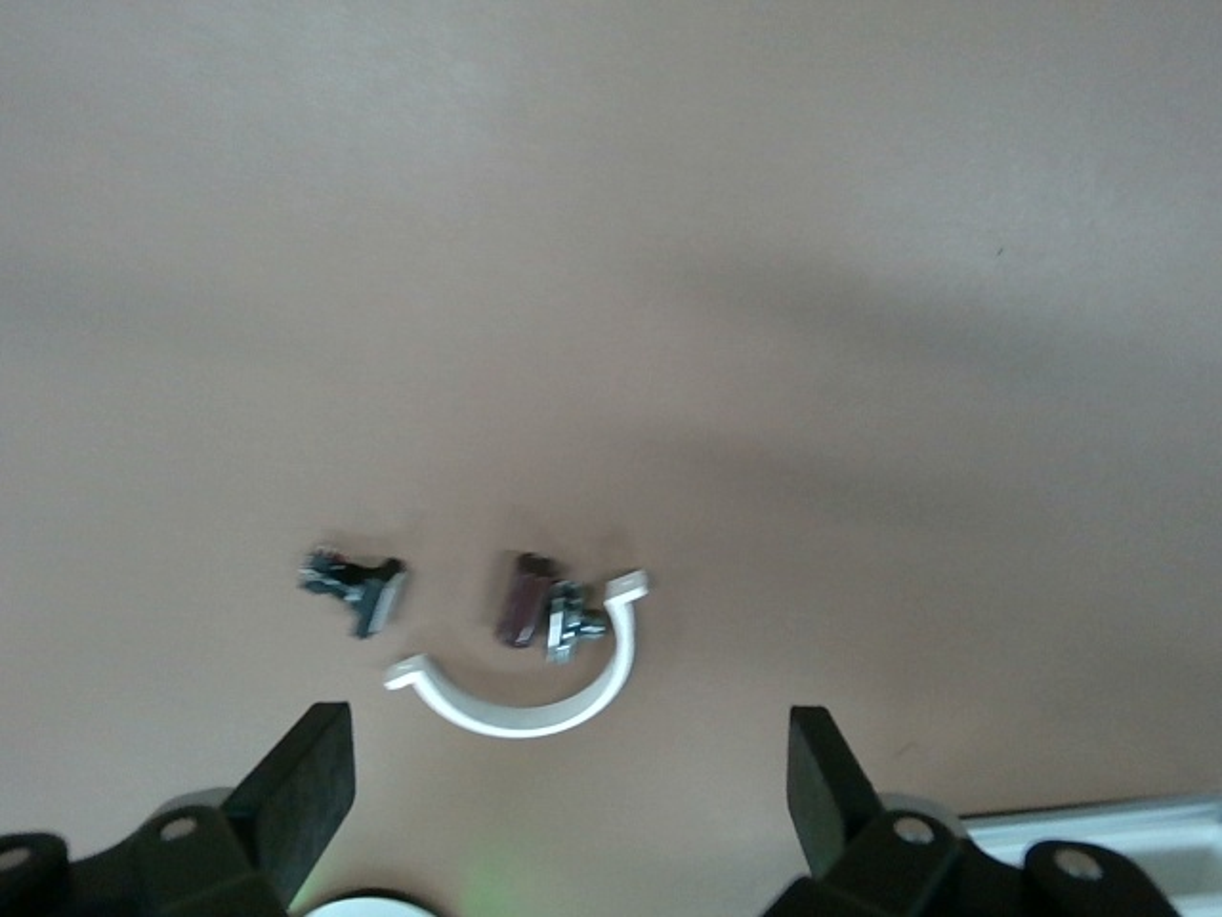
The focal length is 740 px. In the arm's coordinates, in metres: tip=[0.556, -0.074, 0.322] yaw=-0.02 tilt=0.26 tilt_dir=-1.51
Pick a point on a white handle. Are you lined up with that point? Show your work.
White handle: pixel (485, 717)
Going straight down, the gripper lands at: (588, 392)
Error right in the image ≈ -0.083 m
Error up in the image ≈ -0.244 m
Image right, in the arm's axes = (cos(yaw), sin(yaw)) = (cos(-0.02), sin(-0.02)) = (1.000, -0.020)
Image up, in the arm's axes = (-sin(yaw), cos(yaw)) = (0.020, 1.000)
Move = error right × image right + error up × image up = -0.083 × (1.000, -0.020) + (-0.244) × (0.020, 1.000) = (-0.088, -0.242) m
Target = tip + move = (0.556, -0.074) + (-0.088, -0.242) = (0.468, -0.316) m
Distance to move = √((-0.088)² + (-0.242)²) = 0.258 m
Lined up (within 0.02 m)? 0.258 ≥ 0.02, so no
